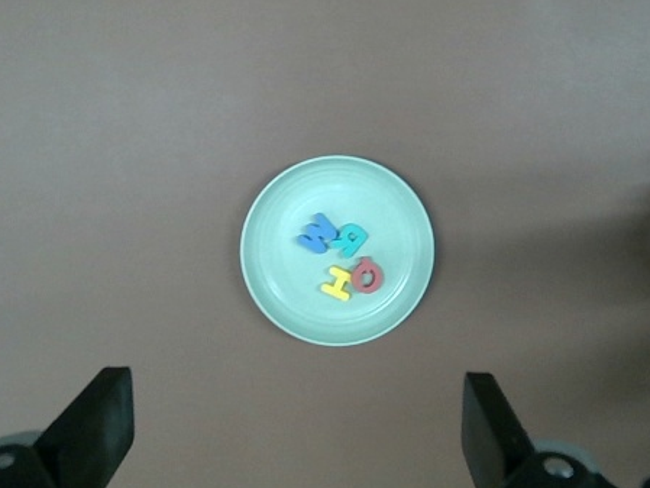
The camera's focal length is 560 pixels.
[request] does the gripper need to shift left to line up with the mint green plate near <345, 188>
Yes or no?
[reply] no
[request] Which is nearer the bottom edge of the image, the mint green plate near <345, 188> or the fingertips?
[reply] the fingertips
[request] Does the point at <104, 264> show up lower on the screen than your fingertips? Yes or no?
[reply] no
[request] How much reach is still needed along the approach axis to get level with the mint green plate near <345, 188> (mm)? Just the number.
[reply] 436
